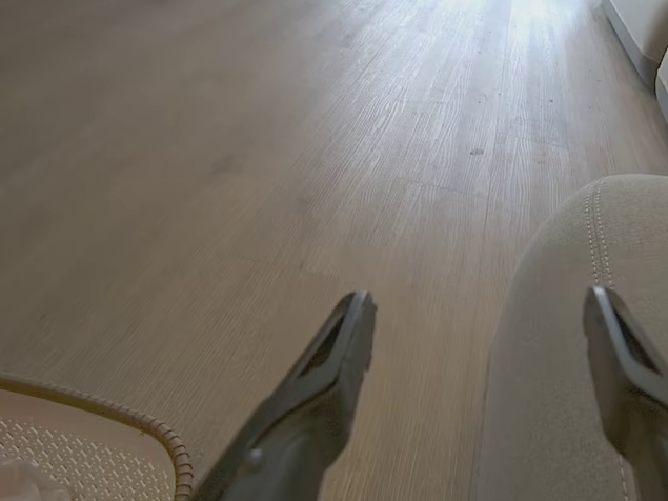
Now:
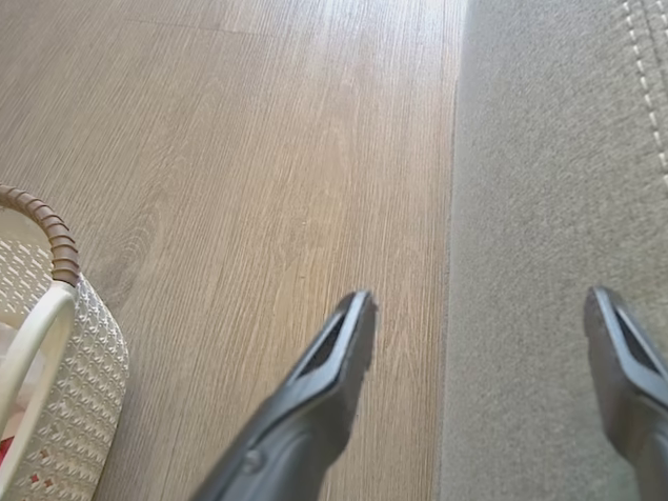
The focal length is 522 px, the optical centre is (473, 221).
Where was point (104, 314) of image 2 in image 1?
out of view
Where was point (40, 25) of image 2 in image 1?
[162, 251]
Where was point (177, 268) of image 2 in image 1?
hidden
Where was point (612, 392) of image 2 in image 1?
on the gripper
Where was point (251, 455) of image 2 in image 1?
on the gripper
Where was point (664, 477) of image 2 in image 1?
on the gripper
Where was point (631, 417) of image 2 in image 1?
on the gripper
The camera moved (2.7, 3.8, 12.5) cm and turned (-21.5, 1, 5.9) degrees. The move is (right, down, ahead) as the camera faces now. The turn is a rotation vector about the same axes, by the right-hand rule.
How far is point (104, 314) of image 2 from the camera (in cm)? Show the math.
Match in image 1: out of view, so can't triangulate
Estimated depth ≈ 33.1 cm
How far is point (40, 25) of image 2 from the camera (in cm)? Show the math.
Match in image 1: (162, 251)
Lens distortion: too large to triangulate
Estimated depth ≈ 56.8 cm
